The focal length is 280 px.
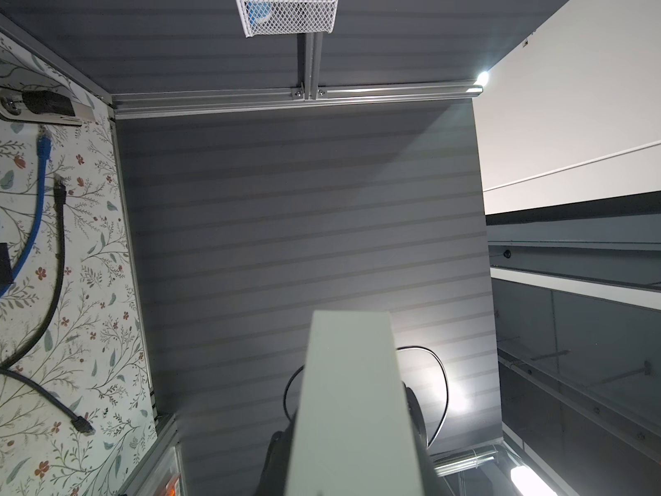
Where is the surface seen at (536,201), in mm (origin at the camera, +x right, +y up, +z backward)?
(1463, 305, -1883)

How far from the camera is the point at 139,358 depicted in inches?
24.96

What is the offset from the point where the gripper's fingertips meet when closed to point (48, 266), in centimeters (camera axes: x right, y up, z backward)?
(-43.1, 2.5, -35.6)

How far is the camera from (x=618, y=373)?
2.225 metres

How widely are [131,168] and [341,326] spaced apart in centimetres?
83.2

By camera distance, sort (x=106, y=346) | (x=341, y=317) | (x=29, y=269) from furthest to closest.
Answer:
(x=106, y=346) → (x=29, y=269) → (x=341, y=317)

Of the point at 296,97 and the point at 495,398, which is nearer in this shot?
the point at 296,97

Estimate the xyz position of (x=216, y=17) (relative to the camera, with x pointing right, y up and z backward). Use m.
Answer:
(-0.191, 0.363, -0.484)

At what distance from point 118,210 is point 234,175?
0.256 metres

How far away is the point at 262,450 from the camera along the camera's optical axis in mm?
758

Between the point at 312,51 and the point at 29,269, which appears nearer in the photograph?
the point at 29,269

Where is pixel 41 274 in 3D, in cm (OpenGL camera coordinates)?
(-42.2, -3.7, -43.7)

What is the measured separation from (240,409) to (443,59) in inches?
38.20

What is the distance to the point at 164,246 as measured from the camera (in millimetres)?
728

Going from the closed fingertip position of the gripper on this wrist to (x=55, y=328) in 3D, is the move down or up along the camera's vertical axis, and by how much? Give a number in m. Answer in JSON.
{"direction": "down", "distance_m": 0.063}

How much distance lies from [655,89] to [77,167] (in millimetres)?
2123

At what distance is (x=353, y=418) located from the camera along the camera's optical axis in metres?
0.060

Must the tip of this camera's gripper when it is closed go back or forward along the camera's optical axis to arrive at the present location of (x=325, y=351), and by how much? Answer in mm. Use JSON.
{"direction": "back", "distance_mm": 20}

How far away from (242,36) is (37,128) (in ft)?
1.168

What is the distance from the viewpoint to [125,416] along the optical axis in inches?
22.40

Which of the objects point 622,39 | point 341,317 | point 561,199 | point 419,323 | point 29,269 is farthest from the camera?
point 561,199

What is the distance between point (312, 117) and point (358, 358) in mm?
770

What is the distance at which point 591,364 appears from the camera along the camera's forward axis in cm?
242.7

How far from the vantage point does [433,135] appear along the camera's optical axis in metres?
0.783

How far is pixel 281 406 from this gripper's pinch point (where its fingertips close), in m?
0.768

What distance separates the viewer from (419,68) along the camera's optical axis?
675 millimetres

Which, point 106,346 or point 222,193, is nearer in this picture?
point 106,346
